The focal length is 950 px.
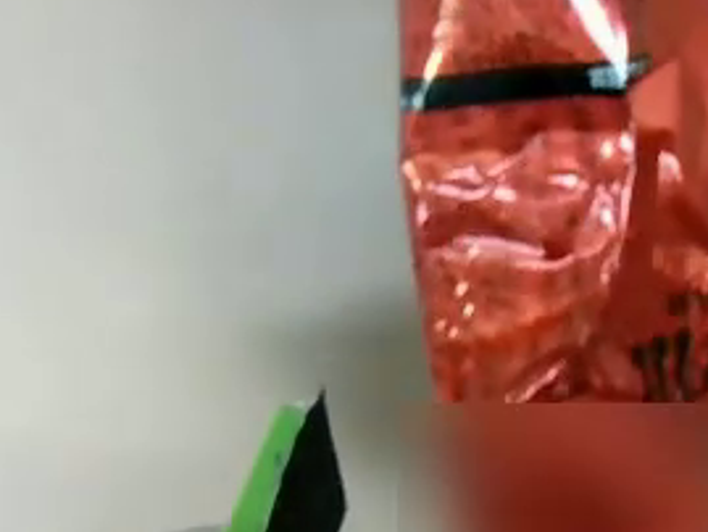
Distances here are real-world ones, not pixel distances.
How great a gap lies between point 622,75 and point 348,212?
0.253 feet

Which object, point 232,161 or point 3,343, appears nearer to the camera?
point 232,161

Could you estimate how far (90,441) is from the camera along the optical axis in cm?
22.9

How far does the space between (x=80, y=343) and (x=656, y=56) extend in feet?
0.49

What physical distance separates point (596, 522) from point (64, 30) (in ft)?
0.50

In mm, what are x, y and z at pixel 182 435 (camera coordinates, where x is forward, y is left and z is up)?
(221, 40, -39)

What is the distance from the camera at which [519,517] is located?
0.15 metres

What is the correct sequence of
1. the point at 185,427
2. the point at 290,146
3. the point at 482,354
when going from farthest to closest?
1. the point at 185,427
2. the point at 290,146
3. the point at 482,354

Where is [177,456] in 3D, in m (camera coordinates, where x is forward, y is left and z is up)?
(0.222, 0.042, -0.045)

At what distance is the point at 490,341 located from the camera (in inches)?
6.00

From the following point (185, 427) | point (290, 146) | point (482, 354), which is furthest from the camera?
point (185, 427)

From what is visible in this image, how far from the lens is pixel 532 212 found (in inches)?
5.68

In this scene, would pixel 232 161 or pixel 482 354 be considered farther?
pixel 232 161

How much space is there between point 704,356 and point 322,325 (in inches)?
3.21

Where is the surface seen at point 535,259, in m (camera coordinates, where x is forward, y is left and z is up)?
(0.147, -0.028, 0.001)

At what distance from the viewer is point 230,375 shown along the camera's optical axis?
8.40 inches

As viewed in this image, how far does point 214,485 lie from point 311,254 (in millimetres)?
62

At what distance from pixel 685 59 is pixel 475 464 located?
74mm

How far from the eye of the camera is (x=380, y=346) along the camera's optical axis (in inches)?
7.95

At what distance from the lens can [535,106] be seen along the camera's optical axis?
0.454 ft

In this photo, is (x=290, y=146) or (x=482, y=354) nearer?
(x=482, y=354)

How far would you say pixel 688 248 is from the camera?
0.15m

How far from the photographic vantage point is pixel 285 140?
0.20 m
